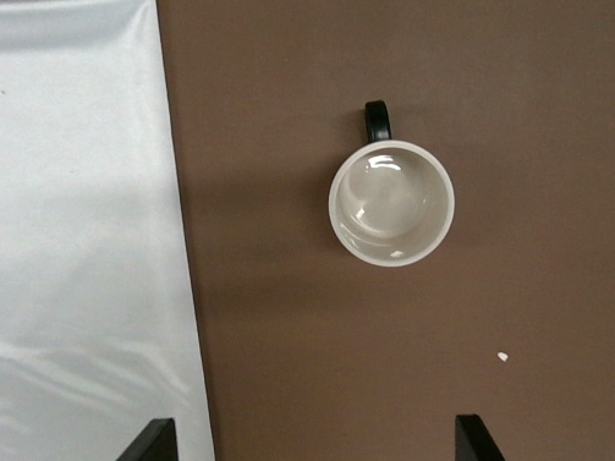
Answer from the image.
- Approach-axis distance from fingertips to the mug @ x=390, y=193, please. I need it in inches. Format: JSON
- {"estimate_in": 11.4}
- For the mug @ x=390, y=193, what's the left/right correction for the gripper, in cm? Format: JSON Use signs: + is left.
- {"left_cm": -5.2}
